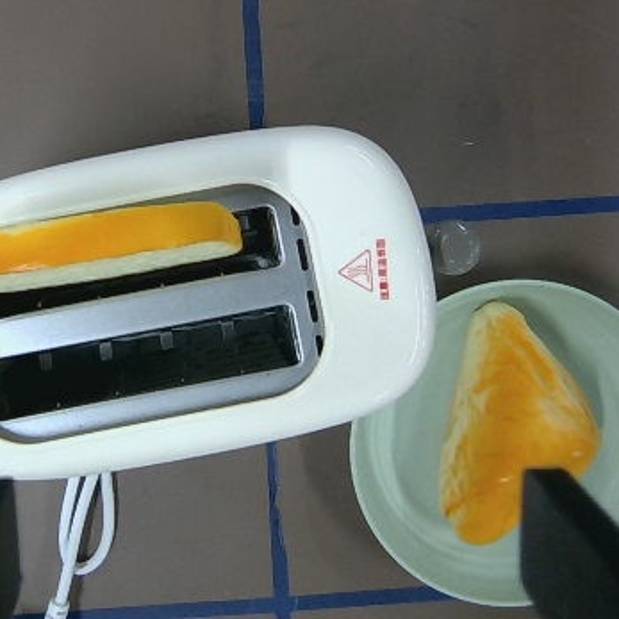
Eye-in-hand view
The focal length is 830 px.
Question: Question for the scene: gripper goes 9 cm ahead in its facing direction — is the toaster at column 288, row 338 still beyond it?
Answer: yes

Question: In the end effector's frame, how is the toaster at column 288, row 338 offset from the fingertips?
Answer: right by 2.4 cm, down by 2.5 cm, forward by 18.9 cm

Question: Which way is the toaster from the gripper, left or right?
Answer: right

